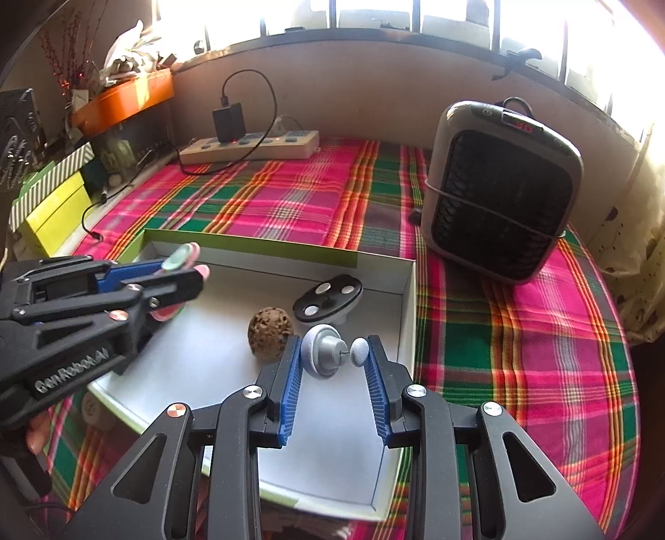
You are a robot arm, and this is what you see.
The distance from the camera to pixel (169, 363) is 14.6 cm.
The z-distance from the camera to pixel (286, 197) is 27.4 cm.
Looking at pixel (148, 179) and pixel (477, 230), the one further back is pixel (148, 179).
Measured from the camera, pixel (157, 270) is 12.8 cm away.
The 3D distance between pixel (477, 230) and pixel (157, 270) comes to 21.7 cm.
